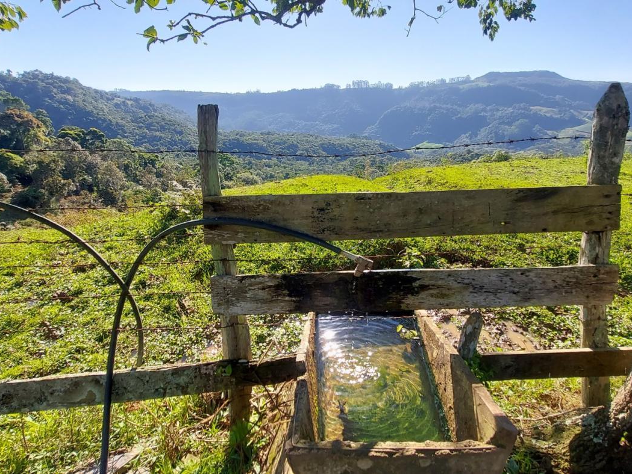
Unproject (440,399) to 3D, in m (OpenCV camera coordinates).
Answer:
(1.26, 1.64, 3.56)

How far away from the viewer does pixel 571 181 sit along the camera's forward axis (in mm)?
13603

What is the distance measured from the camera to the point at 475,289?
2.42 metres

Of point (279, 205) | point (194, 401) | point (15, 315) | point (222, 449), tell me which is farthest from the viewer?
point (15, 315)

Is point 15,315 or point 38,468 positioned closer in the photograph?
point 38,468

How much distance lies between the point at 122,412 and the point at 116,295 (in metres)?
3.53

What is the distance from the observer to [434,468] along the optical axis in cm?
197

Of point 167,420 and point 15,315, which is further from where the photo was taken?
point 15,315

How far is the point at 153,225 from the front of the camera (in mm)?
11105

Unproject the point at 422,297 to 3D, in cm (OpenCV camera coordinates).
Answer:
(73, 41, 243)

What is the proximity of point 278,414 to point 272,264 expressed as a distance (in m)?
4.86

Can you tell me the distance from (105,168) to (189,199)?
2841 cm

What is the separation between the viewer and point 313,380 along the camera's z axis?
140 inches

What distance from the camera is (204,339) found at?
5299 millimetres

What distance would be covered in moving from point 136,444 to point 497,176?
17.2 m

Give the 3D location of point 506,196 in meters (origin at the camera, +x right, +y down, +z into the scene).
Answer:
(1.27, -0.27, 2.33)

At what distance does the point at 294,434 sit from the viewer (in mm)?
2120

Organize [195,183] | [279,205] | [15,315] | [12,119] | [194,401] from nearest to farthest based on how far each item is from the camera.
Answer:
[279,205]
[194,401]
[15,315]
[195,183]
[12,119]

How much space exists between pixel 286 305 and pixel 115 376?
1.38 m

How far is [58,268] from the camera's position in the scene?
8.18m

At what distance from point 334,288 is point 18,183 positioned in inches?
1502

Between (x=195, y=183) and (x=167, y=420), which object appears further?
(x=195, y=183)

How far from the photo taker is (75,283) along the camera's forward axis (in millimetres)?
7421
